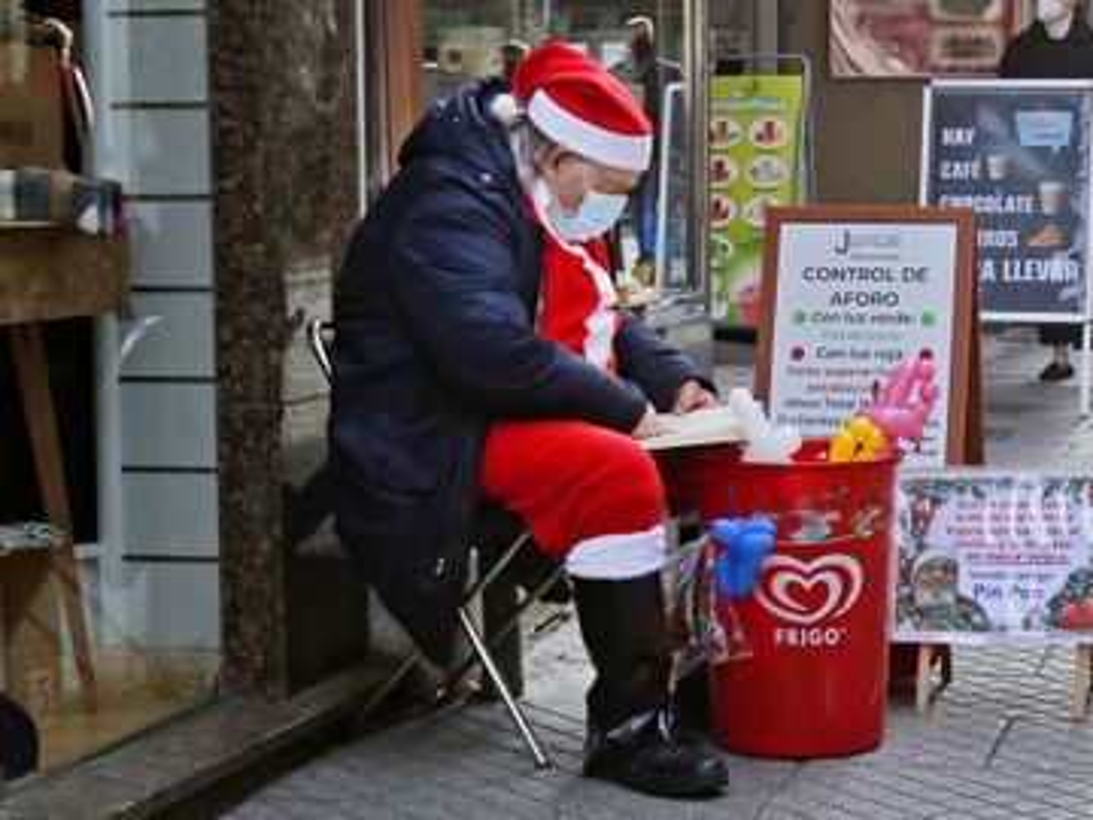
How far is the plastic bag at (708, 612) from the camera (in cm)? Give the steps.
Edge pixels: (679, 546), (714, 665)
True size ≈ 25.5 cm
Size in the image = √((714 − 679)² + (665 − 546)²) = 124 px
Focal length ≈ 2610 px
Distance from the camera = focal length × true size ÷ size in the image = 2610 × 25.5 ÷ 124 = 536.7 cm
